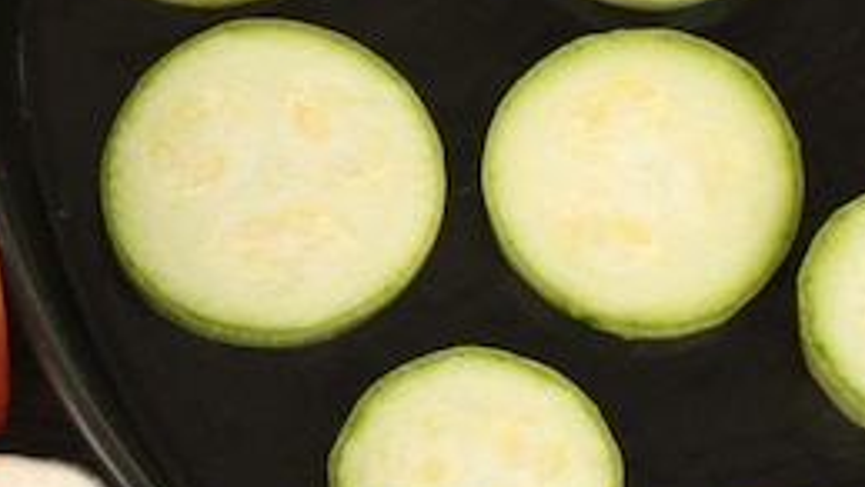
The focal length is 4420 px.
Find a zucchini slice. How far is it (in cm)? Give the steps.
Pixel: (272, 181)
Edge pixels: (101, 191), (442, 171)
Size in pixels = √((442 - 101)² + (191 - 171)²) = 342 px
True size ≈ 6.1 cm
Depth = focal length · true size / size in pixels = 4420 · 6.1 / 342 = 78.8 cm
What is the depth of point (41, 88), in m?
0.81
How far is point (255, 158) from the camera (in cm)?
79.3
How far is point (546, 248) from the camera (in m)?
0.79
